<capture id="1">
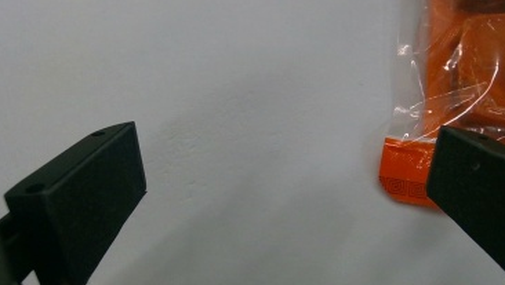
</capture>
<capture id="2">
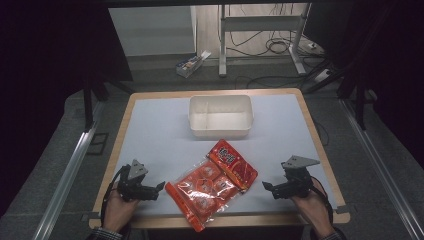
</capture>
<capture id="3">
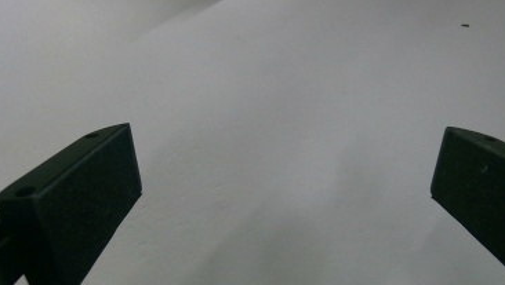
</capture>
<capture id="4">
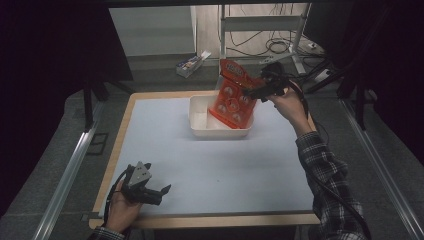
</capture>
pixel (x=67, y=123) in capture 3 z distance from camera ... 7.8 inches.
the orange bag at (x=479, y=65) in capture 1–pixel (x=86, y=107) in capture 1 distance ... 7.9 inches.
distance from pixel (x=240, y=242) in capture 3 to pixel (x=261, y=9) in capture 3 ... 7.3 inches.
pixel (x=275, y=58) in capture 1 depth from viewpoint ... 6.6 inches.
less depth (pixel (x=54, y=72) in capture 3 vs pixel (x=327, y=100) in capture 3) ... Pixel (x=327, y=100) in capture 3.
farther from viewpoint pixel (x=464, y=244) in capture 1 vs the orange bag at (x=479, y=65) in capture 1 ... The orange bag at (x=479, y=65) in capture 1.
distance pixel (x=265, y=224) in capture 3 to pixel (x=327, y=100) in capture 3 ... 3.3 inches.
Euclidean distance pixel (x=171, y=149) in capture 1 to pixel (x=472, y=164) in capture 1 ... 4.8 inches.
